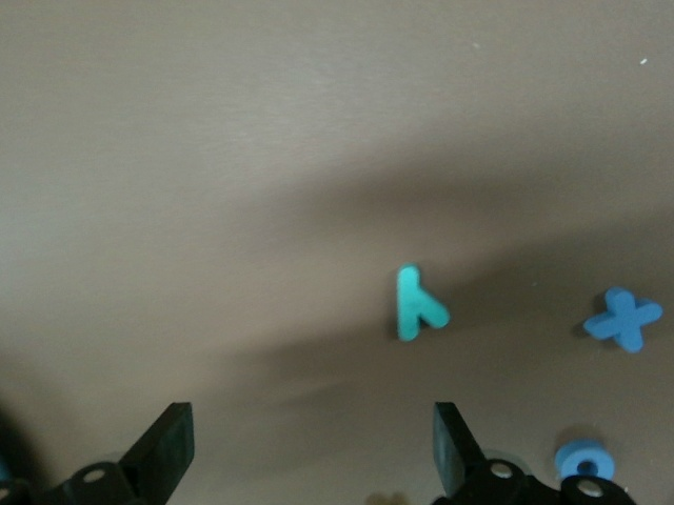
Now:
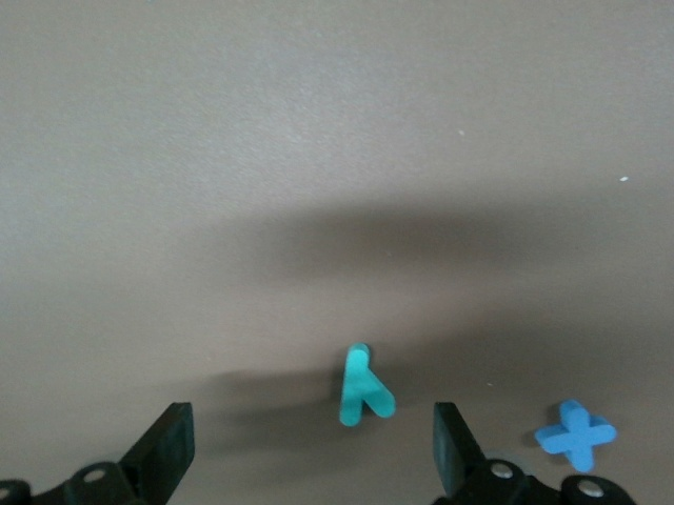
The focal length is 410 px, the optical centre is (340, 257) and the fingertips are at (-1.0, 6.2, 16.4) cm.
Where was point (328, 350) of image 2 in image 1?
[379, 276]
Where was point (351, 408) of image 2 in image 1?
[408, 323]
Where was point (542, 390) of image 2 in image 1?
[586, 283]
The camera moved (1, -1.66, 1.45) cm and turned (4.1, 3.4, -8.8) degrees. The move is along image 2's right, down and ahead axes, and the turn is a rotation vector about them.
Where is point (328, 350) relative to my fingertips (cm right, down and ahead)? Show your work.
Same point in image 1: (379, 276)
Lens distortion: small
With the camera's turn undone = (379, 276) rotated by (-4.1, -3.4, 8.8) degrees = (349, 309)
Disparity in y = 309 - 350 = -41 px
Pixels from centre = 309 - 257 = 52 px
Depth = (focal length * move down - pixels from centre * move ahead) / disparity = (410 * (-1.66) - 52 * 1.45) / (-41) = (-680.6 - 75.4) / (-41) = -756 / (-41) = 18.4 cm
Right of the camera = (x - centre x) * depth / focal length = (328 - 340) * 18.4 / 410 = -0.5 cm
Down from the camera = (y - centre y) * depth / focal length = (350 - 257) * 18.4 / 410 = 4.2 cm
From the fingertips = (right, down, depth) - fingertips = (-0.5, 4.2, 18.4) - (-1.0, 6.2, 16.4) = (0.5, -2.0, 2.0) cm
Between the fingers? no
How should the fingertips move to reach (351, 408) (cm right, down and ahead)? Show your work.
Same point in image 1: (408, 323)
Lens distortion: small
With the camera's turn undone = (408, 323) rotated by (-4.1, -3.4, 8.8) degrees = (371, 361)
Disparity in y = 361 - 408 = -47 px
Pixels from centre = 361 - 257 = 104 px
Depth = (focal length * move down - pixels from centre * move ahead) / disparity = (410 * (-1.66) - 104 * 1.45) / (-47) = (-680.6 - 150.8) / (-47) = -831.4 / (-47) = 17.7 cm
Right of the camera = (x - centre x) * depth / focal length = (351 - 340) * 17.7 / 410 = 0.5 cm
Down from the camera = (y - centre y) * depth / focal length = (408 - 257) * 17.7 / 410 = 6.5 cm
From the fingertips = (right, down, depth) - fingertips = (0.5, 6.5, 17.7) - (-1.0, 6.2, 16.4) = (1.5, 0.3, 1.3) cm
Between the fingers? maybe
